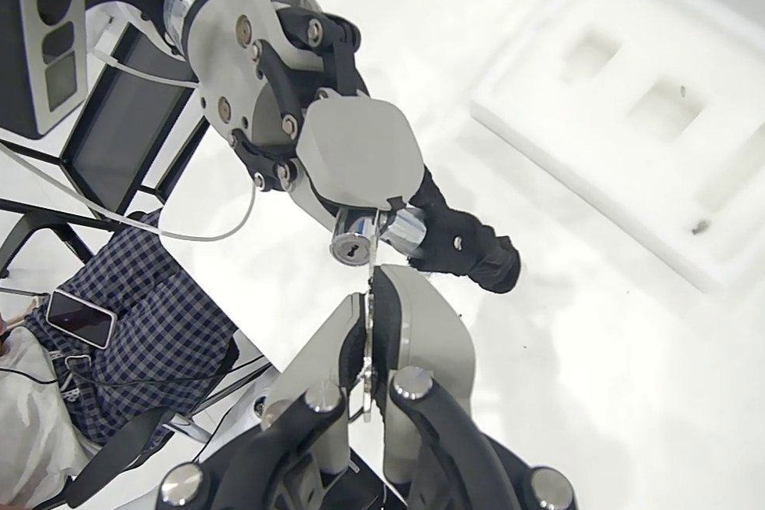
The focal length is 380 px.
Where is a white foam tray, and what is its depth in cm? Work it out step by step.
Location: (675, 127)
Opposite edges: (597, 208), (742, 17)
Span in the image = sqrt((742 - 597)^2 + (208 - 17)^2) = 240 px
True span: about 21.4 cm
Distance from the camera = focal length * true span / span in the image = 380 * 21.4 / 240 = 33.9 cm
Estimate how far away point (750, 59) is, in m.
0.295
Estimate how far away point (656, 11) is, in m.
0.327
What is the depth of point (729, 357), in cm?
32.6
